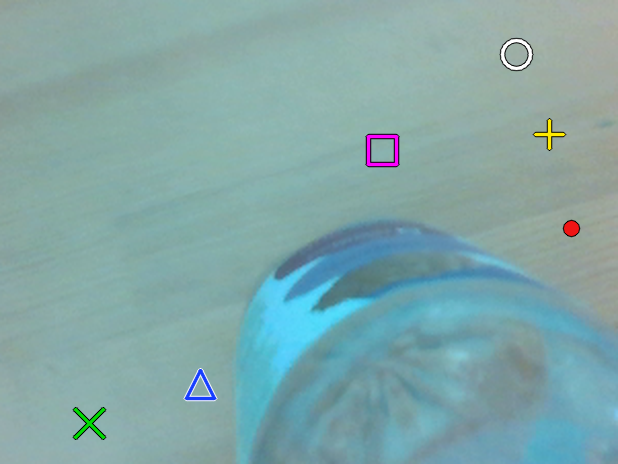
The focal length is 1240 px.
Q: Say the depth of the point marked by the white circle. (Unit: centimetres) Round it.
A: 48
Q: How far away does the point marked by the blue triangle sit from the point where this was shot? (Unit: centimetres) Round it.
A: 46
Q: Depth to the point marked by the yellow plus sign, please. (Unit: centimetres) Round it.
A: 48
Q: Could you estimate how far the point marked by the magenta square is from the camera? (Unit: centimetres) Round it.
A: 47
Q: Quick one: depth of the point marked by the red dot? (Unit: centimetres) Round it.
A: 47
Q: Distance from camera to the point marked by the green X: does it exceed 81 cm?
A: no
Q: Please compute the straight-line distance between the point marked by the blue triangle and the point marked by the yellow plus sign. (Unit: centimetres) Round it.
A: 16
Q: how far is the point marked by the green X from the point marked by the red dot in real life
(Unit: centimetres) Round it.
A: 19
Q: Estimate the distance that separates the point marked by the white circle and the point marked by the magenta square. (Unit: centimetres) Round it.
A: 6
